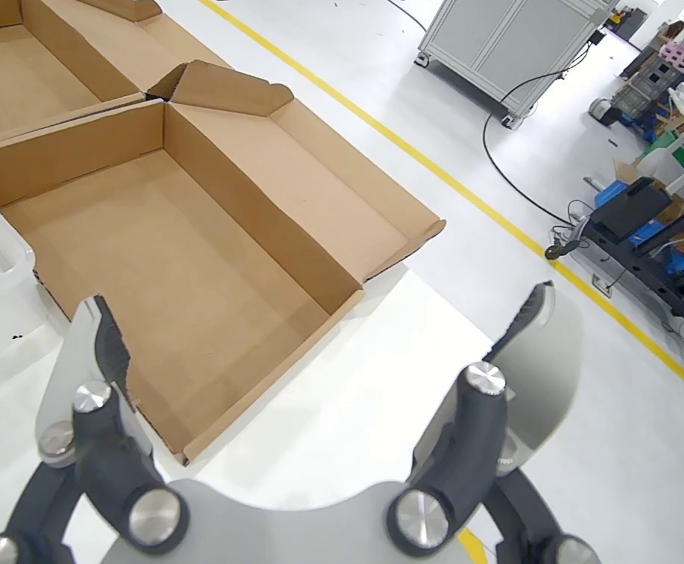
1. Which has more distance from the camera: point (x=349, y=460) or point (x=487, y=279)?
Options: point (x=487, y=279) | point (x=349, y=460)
point (x=487, y=279)
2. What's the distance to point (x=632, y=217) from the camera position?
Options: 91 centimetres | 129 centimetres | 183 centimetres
183 centimetres
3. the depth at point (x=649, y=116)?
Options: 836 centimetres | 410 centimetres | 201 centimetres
410 centimetres
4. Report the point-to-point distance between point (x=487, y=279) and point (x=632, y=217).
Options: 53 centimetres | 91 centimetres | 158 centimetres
91 centimetres
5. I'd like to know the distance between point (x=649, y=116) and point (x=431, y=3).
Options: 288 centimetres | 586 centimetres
288 centimetres
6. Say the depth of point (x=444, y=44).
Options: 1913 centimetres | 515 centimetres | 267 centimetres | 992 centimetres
267 centimetres
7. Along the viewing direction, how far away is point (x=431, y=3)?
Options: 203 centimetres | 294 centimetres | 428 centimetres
428 centimetres
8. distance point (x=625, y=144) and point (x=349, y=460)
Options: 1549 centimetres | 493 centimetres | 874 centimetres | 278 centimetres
493 centimetres
